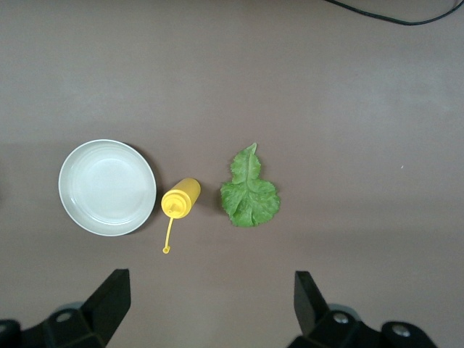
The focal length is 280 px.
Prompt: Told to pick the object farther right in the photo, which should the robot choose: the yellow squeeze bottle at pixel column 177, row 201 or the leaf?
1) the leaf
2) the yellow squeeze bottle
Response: 1

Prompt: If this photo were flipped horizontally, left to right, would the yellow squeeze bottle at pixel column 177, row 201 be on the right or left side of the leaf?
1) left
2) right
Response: 2

